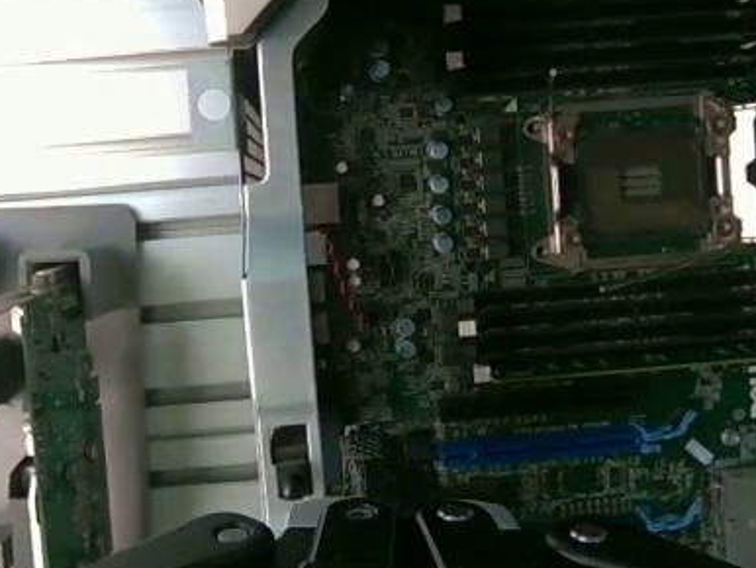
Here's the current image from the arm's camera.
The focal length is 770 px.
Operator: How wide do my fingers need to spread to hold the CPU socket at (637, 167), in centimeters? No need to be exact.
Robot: about 8 cm
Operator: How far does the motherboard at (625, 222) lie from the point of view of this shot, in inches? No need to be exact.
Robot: about 14 in
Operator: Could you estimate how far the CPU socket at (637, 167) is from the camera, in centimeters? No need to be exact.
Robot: about 35 cm
